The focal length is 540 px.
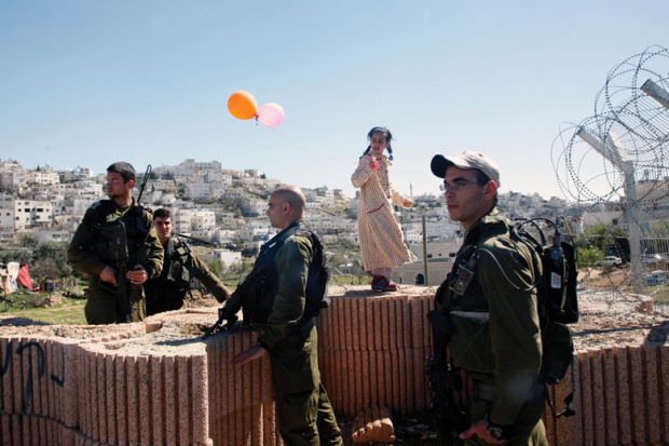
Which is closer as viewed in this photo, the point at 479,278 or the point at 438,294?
the point at 479,278

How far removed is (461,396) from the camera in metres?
5.48

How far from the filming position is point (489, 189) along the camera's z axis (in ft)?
9.95

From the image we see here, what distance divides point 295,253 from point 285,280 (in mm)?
214

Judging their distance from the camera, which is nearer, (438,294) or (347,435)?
(438,294)

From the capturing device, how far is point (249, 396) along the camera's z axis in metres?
4.45

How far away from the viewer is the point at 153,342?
4.02 meters

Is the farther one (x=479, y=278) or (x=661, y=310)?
(x=661, y=310)

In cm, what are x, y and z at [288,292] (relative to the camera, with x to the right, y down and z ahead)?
(-33, 50, 391)

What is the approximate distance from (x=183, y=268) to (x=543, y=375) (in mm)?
5005

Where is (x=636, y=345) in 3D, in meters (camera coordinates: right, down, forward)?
(2.44, 0.99, 4.39)

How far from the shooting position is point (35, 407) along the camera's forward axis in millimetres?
4387

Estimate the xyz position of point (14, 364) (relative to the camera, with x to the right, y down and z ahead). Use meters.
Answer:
(-2.60, 1.15, 4.41)

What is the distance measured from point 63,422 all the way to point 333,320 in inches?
107

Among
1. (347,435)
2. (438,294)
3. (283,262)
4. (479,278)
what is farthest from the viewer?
(347,435)

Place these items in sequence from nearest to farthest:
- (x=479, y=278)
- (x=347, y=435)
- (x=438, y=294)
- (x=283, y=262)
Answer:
(x=479, y=278)
(x=438, y=294)
(x=283, y=262)
(x=347, y=435)

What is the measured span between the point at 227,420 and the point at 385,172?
3386 mm

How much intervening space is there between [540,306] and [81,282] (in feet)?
160

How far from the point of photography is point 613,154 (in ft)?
19.9

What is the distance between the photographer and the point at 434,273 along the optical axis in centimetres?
2661

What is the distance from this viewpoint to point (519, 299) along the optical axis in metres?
2.54

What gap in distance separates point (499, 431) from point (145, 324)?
3450 mm

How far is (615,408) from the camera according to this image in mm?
4344
